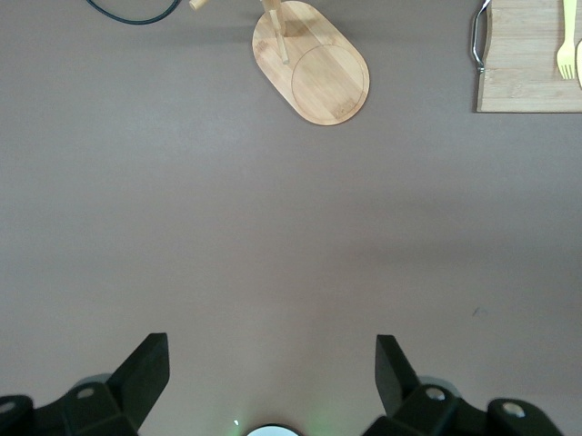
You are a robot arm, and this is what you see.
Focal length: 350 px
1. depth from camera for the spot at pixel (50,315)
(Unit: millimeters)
693 millimeters.
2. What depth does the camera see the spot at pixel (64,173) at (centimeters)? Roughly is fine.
64 centimeters.
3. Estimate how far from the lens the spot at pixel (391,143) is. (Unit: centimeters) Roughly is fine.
61 centimeters.
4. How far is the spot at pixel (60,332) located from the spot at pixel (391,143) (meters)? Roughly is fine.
0.74 meters.
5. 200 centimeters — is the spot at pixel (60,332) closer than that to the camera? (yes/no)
Yes.
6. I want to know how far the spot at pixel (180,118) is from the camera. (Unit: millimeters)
615 millimeters.
